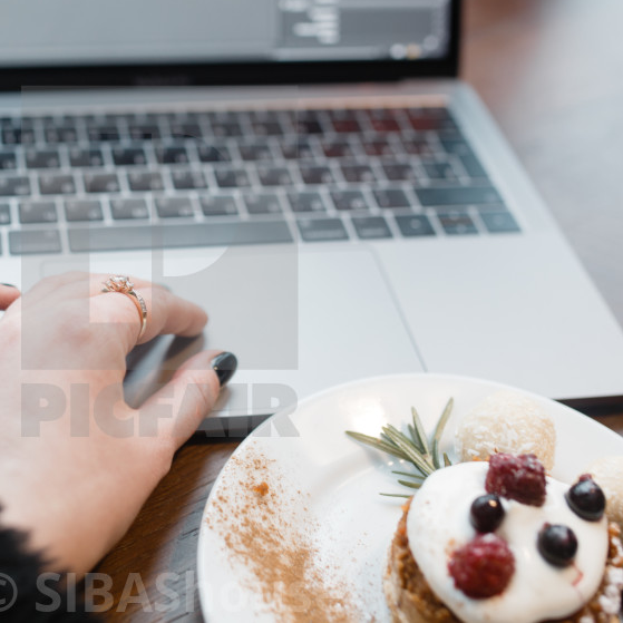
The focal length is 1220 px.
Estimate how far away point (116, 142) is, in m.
0.56
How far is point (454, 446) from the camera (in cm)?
40.8
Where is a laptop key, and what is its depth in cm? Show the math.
Position in the image: (178, 235)
Endpoints: (70, 240), (288, 233)
Size in pixels = √((288 - 70)² + (240 - 233)²) = 218 px
Actual size ≈ 8.9 cm
Distance from the camera = focal length · actual size / size in pixels = 1220 · 8.9 / 218 = 49.8 cm
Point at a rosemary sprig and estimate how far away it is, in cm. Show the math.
Position in the image: (411, 447)
Endpoints: (356, 439), (441, 436)
Size in pixels = √((441 - 356)² + (439 - 436)²) = 85 px
Actual size ≈ 2.8 cm
Distance from the camera = focal length · actual size / size in pixels = 1220 · 2.8 / 85 = 40.2 cm
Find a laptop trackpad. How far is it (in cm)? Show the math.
Position in the image: (271, 320)
Endpoints: (42, 268), (406, 331)
Size in pixels = √((406 - 42)² + (331 - 268)²) = 369 px
Actual size ≈ 14.0 cm
Distance from the camera = focal length · actual size / size in pixels = 1220 · 14.0 / 369 = 46.3 cm
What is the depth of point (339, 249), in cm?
50.3
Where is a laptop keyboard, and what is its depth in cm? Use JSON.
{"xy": [171, 183], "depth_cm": 53.2}
